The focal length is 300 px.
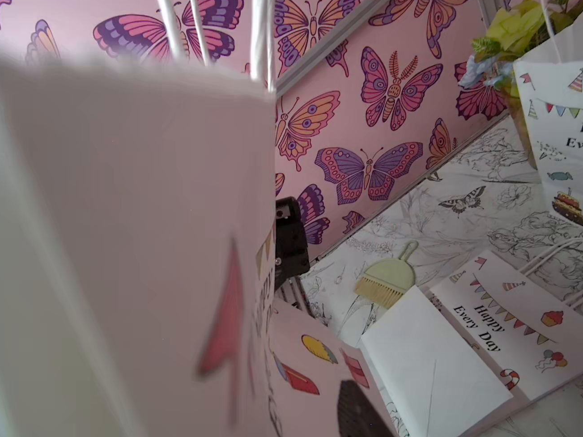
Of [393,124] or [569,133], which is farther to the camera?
[393,124]

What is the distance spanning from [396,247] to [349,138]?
28.7 cm

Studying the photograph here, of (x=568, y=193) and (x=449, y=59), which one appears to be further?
(x=449, y=59)

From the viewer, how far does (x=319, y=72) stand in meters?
0.720

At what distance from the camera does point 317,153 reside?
79.5cm

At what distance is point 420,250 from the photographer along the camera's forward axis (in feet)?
2.147

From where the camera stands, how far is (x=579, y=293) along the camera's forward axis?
0.444m

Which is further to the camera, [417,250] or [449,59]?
[449,59]

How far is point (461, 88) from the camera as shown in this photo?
2.686ft

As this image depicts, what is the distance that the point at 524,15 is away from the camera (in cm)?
50.4

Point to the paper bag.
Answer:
(89, 244)

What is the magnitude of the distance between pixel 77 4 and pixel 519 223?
0.923 metres

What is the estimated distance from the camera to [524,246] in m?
0.537

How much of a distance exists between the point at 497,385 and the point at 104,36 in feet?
2.877

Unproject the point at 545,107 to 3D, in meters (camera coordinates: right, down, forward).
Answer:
(0.322, -0.131, 0.417)

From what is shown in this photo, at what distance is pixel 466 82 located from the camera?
0.574 m

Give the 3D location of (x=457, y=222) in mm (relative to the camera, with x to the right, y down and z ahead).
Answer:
(338, 8, 648)

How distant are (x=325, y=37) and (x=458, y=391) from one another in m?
0.668
